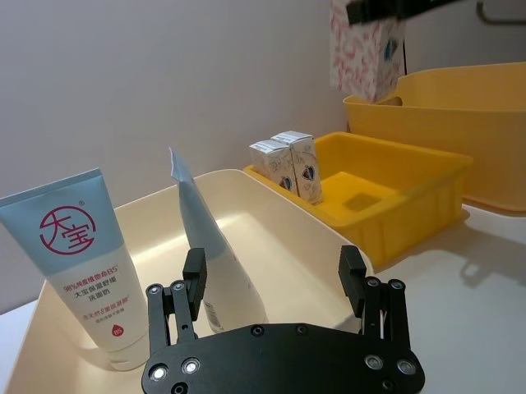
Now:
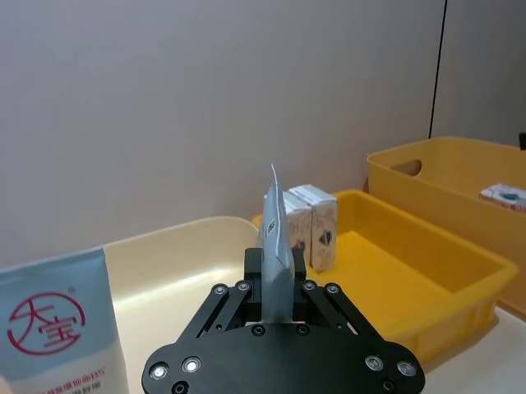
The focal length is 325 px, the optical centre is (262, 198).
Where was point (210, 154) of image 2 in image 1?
[197, 115]
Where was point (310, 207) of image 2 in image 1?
[288, 145]
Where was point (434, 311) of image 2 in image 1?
[391, 200]
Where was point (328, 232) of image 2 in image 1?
[310, 167]
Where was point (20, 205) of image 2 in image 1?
[44, 178]
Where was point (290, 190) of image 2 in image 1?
[272, 137]
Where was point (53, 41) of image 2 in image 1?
[47, 34]
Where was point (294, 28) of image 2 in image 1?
out of view
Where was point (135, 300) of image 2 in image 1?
[152, 251]
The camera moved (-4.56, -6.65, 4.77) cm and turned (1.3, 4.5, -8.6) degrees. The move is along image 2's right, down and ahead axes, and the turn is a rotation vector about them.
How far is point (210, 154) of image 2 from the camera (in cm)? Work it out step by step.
In image 1: (197, 115)
Lens distortion: small
With the camera's turn undone = (197, 115) rotated by (-1.3, -4.5, 8.6) degrees = (183, 111)
Disparity in y = 111 - 154 = -43 px
Pixels from centre = 111 - 198 = -87 px
Depth = (focal length * move down - pixels from centre * move ahead) / disparity = (325 * (-6.65) - (-87) * 4.77) / (-43) = (-2161.25 - (-414.99)) / (-43) = -1746.26 / (-43) = 40.6 cm
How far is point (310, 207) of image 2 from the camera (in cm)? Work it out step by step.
In image 1: (288, 145)
Lens distortion: small
With the camera's turn undone = (288, 145) rotated by (-1.3, -4.5, 8.6) degrees = (269, 155)
Disparity in y = 155 - 207 = -52 px
Pixels from centre = 155 - 198 = -43 px
Depth = (focal length * move down - pixels from centre * move ahead) / disparity = (325 * (-6.65) - (-43) * 4.77) / (-52) = (-2161.25 - (-205.11)) / (-52) = -1956.14 / (-52) = 37.6 cm
